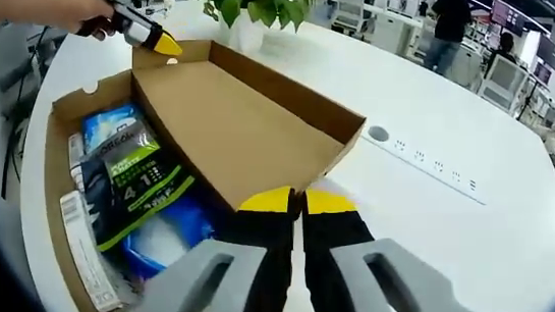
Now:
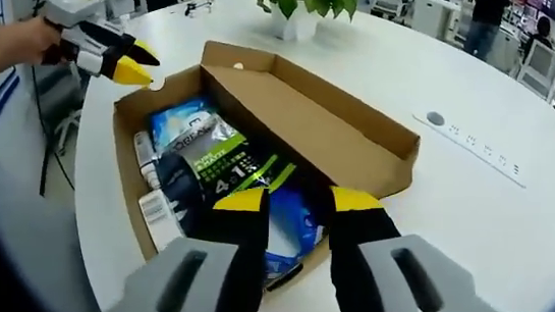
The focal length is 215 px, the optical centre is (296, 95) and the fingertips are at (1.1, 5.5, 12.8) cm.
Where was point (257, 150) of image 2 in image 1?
[165, 160]
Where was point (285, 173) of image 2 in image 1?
[184, 185]
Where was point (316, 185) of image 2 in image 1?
[213, 198]
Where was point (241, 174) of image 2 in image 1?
[148, 183]
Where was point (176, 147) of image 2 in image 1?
[101, 151]
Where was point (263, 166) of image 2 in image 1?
[167, 176]
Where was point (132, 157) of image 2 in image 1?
[65, 159]
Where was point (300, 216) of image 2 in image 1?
[198, 228]
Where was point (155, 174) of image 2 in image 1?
[81, 177]
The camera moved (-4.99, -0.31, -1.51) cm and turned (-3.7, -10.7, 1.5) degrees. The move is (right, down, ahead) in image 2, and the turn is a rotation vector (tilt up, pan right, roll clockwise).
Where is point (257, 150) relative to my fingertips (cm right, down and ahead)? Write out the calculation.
In image 1: (165, 160)
Lens distortion: too large to triangulate
Depth by eye ≈ 21.6 cm
Right of the camera ≈ -4.1 cm
Down from the camera ≈ 5.7 cm
From the fingertips = (right, down, depth) - fingertips = (-4.1, 5.7, 21.6) - (1.1, 5.5, 12.8) = (-5.2, 0.2, 8.8) cm
Between the fingers? no
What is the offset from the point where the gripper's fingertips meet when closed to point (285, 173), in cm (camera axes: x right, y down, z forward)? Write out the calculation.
In image 1: (184, 185)
Lens distortion: too large to triangulate
Depth by eye ≈ 18.2 cm
Right of the camera ≈ -1.0 cm
Down from the camera ≈ 6.9 cm
From the fingertips = (right, down, depth) - fingertips = (-1.0, 6.9, 18.2) - (1.1, 5.5, 12.8) = (-2.1, 1.4, 5.4) cm
Between the fingers? no
